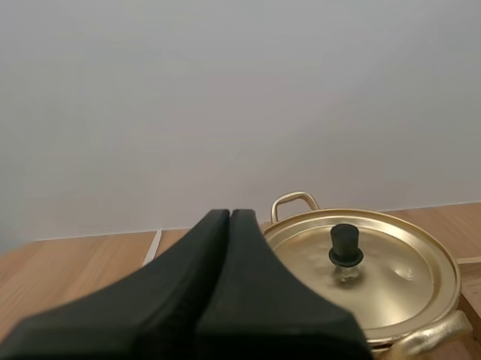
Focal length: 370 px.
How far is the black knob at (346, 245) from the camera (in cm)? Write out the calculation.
Physical size: about 3.2 cm
Edge pixels: (346, 224), (346, 266)
Size in pixels = 266 - 224 = 42 px
Distance = focal length * physical size / size in pixels = 370 * 3.2 / 42 = 28.2 cm
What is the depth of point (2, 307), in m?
0.379
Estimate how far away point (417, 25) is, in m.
0.438
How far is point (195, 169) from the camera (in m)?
0.483
